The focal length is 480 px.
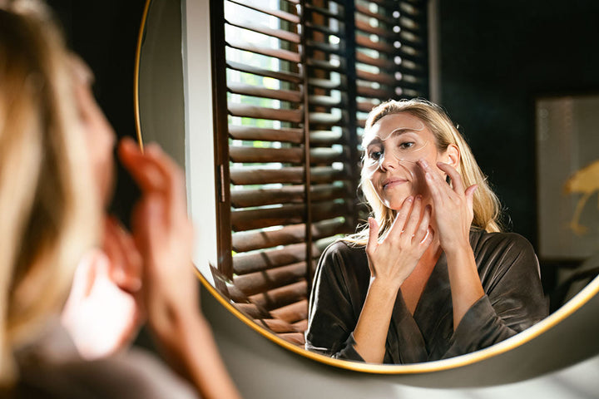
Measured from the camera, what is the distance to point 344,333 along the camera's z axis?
0.59m

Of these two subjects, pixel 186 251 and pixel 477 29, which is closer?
pixel 477 29

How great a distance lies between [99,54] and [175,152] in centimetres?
19

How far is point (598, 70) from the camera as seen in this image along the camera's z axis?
0.46 meters

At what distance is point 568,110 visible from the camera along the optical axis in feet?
1.56

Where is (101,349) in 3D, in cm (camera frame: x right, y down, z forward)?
(-26, 19, 62)

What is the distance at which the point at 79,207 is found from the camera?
2.02 ft

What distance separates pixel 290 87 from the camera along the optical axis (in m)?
0.61

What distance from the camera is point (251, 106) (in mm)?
629

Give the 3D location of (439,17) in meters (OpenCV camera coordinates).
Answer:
(0.15, -0.20, 0.53)

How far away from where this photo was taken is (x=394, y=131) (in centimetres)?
54

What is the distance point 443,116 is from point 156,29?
1.31 ft

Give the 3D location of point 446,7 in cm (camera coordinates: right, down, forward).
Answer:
(16, -21, 52)

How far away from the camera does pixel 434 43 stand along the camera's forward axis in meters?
0.53

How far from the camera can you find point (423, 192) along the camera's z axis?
54 cm

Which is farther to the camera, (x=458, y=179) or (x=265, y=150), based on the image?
(x=265, y=150)

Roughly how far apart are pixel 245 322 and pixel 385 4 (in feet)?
1.43

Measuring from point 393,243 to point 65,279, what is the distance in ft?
1.38

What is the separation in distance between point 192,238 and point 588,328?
466mm

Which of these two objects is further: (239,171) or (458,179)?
(239,171)

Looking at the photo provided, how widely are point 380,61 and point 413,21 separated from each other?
2.1 inches
